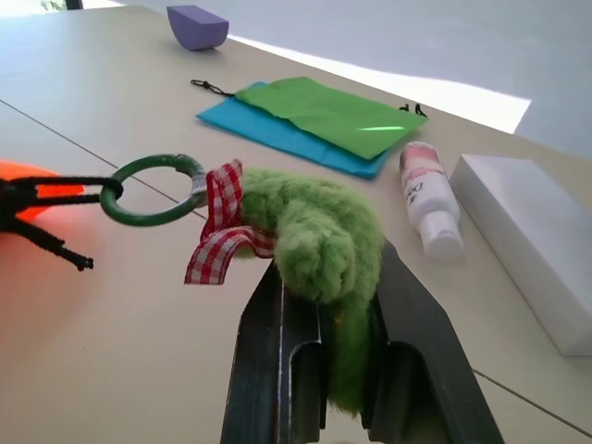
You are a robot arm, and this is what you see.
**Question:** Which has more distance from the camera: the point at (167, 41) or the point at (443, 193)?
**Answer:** the point at (167, 41)

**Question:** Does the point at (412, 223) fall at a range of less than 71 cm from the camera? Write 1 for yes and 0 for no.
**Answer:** 1

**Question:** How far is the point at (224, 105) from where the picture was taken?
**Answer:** 44.5 cm

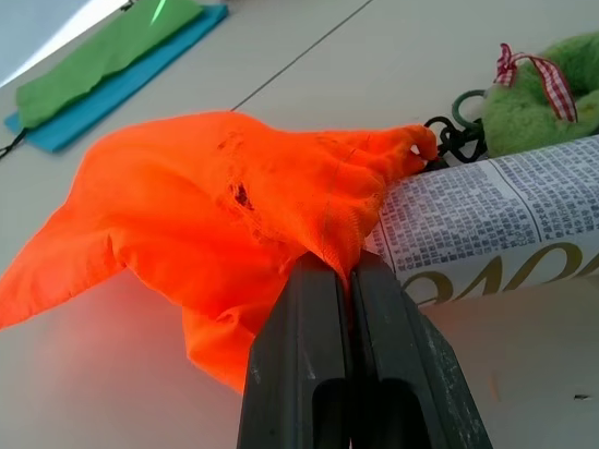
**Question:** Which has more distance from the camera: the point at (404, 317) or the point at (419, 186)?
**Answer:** the point at (419, 186)

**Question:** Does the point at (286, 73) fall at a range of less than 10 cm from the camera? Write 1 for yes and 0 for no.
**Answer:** 0

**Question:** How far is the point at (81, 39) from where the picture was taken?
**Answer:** 53.1 cm

